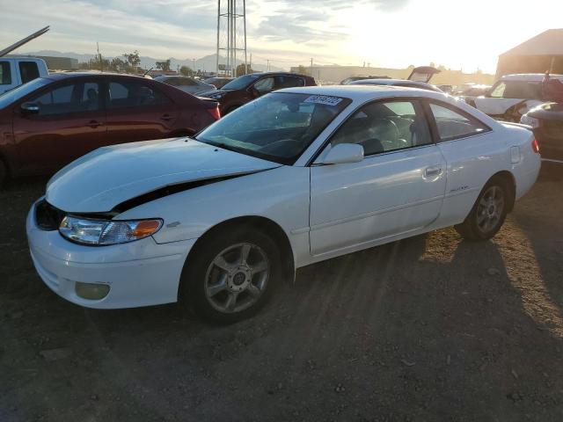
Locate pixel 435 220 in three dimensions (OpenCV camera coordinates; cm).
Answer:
(131, 8, 399)

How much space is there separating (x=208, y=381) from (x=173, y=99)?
15.9ft

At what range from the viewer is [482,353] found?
2.83 m

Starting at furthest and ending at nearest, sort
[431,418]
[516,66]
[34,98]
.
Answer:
[516,66] → [34,98] → [431,418]

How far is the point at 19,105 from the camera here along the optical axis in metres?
5.55

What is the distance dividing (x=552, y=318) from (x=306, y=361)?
1836mm

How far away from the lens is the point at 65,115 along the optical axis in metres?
5.78

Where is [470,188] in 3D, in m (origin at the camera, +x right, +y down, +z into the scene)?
(1.67, -0.20, 4.13)

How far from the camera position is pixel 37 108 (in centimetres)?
552

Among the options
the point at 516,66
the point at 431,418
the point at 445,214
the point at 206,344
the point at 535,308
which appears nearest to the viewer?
the point at 431,418

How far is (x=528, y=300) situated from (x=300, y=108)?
228 cm

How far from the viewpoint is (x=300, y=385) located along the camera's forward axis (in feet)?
8.23

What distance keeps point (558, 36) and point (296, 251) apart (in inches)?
1657

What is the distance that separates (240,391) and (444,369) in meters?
1.17

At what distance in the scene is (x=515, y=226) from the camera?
5145mm

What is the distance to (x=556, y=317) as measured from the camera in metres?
3.27

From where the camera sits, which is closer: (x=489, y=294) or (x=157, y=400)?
(x=157, y=400)

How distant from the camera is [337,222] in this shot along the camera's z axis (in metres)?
3.29

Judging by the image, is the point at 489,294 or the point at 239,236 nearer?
the point at 239,236

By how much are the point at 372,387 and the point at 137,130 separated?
482 cm

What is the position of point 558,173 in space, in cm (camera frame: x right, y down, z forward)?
(446, -60, 752)

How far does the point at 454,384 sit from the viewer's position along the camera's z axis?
101 inches
